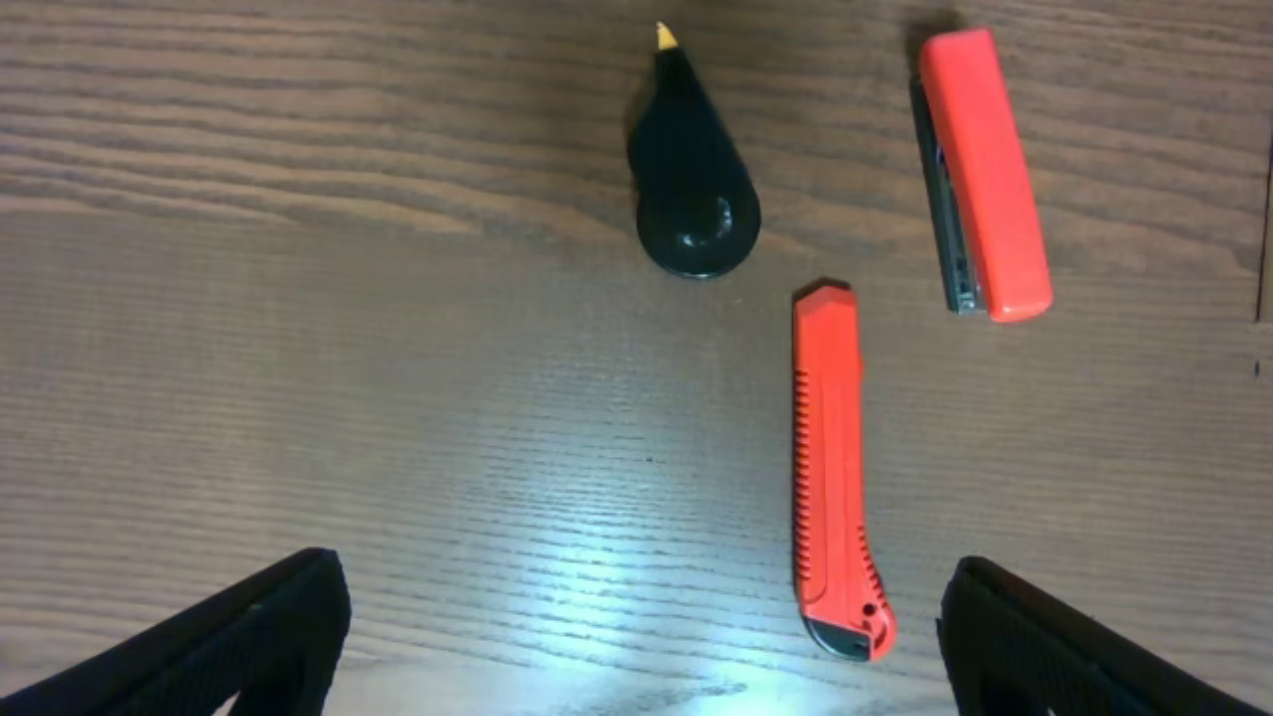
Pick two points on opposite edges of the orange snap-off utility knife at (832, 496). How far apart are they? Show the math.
Physical size ≈ 14.5 cm
Endpoints: (808, 295), (853, 659)
Apparent size = sqrt((853 - 808)^2 + (659 - 295)^2) = 367 px
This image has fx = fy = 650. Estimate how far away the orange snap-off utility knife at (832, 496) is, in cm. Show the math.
Depth = focal length * physical size / apparent size = 650 * 14.5 / 367 = 25.7 cm
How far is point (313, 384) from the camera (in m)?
0.268
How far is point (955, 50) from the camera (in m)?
0.224
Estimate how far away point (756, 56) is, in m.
0.254
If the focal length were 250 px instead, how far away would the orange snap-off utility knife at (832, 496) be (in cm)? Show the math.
Depth = focal length * physical size / apparent size = 250 * 14.5 / 367 = 9.9 cm
